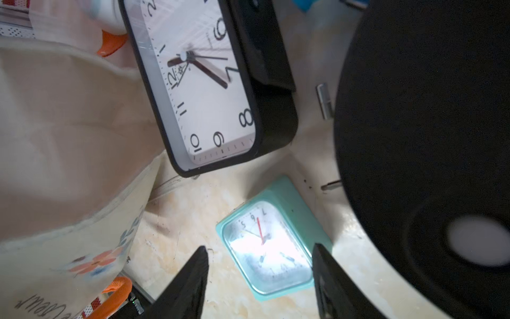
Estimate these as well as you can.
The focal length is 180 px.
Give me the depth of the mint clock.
about 11.1 cm

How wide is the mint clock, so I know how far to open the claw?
about 6.3 cm

